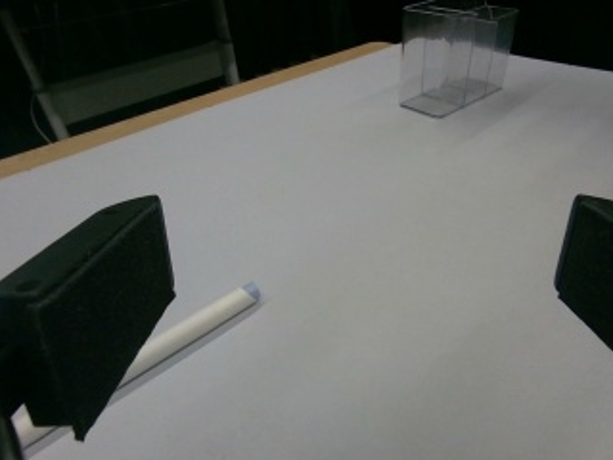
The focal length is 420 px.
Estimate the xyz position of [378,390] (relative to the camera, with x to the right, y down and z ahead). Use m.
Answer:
(0.035, 0.079, 0.202)

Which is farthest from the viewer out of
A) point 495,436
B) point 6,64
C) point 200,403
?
point 6,64

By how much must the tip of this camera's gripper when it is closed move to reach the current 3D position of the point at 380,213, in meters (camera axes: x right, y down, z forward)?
(0.040, -0.014, 0.205)

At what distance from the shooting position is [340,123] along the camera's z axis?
0.45 metres

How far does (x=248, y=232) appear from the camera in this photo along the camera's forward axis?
1.025ft

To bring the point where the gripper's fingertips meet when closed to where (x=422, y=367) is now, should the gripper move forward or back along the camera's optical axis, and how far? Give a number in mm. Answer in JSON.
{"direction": "forward", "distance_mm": 98}

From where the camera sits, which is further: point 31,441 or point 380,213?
point 380,213

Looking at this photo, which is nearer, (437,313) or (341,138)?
(437,313)

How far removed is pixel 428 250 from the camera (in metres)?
0.28

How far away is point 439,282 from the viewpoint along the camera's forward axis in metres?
0.25

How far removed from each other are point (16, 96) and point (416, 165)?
1727 mm

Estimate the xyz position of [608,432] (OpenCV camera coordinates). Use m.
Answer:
(0.133, 0.089, 0.173)

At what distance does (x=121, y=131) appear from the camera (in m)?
0.52

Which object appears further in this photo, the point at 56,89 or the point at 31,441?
the point at 56,89

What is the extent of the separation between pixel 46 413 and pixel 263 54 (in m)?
2.75

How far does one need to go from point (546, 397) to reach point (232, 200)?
25.9 cm

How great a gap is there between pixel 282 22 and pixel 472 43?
2.42 m

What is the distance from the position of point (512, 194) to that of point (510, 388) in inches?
6.89

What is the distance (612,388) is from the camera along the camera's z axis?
188 mm

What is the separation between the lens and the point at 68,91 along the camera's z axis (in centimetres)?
162.6

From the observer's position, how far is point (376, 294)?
0.825 feet

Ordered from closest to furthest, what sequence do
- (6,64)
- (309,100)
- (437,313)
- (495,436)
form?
(495,436)
(437,313)
(309,100)
(6,64)

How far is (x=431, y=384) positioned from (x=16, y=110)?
1870mm

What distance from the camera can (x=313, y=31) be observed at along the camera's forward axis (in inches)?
107.75

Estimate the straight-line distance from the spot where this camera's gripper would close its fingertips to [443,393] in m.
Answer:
0.12

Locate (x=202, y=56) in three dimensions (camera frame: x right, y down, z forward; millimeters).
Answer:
(-462, -774, 1884)

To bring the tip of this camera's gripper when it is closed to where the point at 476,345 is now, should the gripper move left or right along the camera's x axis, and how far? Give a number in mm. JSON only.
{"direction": "right", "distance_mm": 73}
